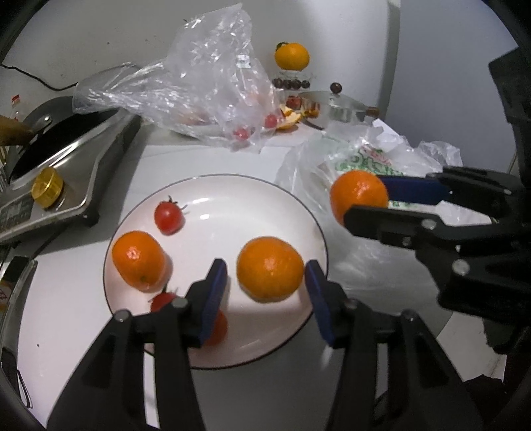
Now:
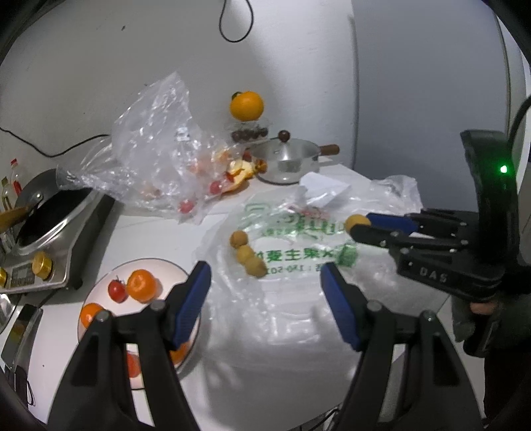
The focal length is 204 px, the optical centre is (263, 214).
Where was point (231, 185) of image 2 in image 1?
[285, 122]
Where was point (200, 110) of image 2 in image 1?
hidden
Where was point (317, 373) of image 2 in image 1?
[425, 296]
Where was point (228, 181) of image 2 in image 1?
[283, 118]
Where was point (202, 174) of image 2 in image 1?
[261, 104]
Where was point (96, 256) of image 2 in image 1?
[119, 186]
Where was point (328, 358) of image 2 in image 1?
[428, 282]
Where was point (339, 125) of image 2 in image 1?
[365, 95]
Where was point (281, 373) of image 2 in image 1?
[400, 299]
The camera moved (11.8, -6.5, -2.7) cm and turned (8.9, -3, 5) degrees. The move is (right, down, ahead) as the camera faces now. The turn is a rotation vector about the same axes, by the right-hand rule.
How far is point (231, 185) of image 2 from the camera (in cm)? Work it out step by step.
Match in image 1: (285, 122)
Lens distortion: too large to triangulate
Depth ≈ 41.6 cm
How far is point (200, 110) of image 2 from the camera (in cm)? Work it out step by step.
Match in image 1: hidden, so can't triangulate
Depth ≈ 56.2 cm
